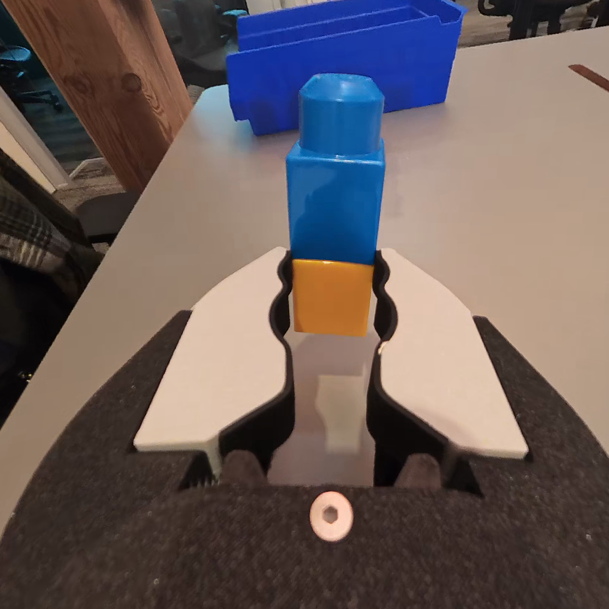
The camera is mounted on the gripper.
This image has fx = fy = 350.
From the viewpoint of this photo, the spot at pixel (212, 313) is 9.5 centimetres away.
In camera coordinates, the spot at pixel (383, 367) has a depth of 7.7 centimetres.
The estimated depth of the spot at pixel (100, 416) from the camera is 7.2 centimetres.
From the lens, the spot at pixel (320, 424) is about 20.5 centimetres away.
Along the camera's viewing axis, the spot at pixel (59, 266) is 37.3 centimetres out.
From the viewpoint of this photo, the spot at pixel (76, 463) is 6.5 centimetres away.
